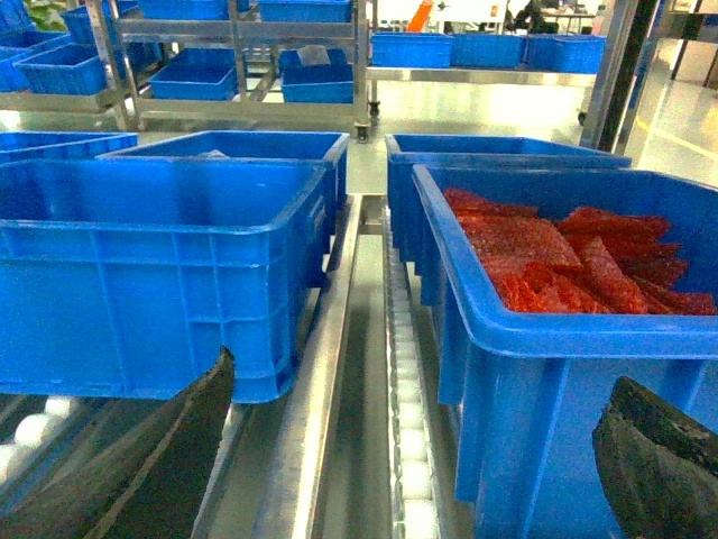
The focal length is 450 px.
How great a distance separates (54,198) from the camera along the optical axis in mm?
647

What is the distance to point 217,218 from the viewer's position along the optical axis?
66.7 cm

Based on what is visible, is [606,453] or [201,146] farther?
[201,146]

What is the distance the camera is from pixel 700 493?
0.07m

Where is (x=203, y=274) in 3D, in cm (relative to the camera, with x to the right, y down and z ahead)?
(-12.3, -0.2, 33.7)

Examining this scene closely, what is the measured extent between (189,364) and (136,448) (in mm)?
325

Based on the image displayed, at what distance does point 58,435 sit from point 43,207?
397 millimetres

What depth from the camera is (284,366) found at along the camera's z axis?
401 mm

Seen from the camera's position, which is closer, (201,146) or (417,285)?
(417,285)

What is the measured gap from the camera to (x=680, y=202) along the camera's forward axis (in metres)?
0.58

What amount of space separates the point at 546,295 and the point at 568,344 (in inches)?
8.16

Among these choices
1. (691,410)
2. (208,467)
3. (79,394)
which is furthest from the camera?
(79,394)

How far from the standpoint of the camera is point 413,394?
0.43 meters

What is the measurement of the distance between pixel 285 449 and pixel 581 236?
0.45 metres

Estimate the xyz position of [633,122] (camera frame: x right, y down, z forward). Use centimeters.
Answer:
(50.9, -29.6, 85.5)

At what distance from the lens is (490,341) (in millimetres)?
204

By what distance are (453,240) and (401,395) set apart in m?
0.18

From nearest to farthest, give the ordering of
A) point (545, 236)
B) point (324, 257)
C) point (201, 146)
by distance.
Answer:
1. point (545, 236)
2. point (324, 257)
3. point (201, 146)

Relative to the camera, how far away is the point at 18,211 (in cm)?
61.5

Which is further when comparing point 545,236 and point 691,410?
point 545,236

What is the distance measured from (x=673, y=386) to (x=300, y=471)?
0.23 m

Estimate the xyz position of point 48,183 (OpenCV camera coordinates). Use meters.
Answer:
(-0.455, -0.134, 0.639)

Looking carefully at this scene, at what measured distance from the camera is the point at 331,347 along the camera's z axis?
458 mm
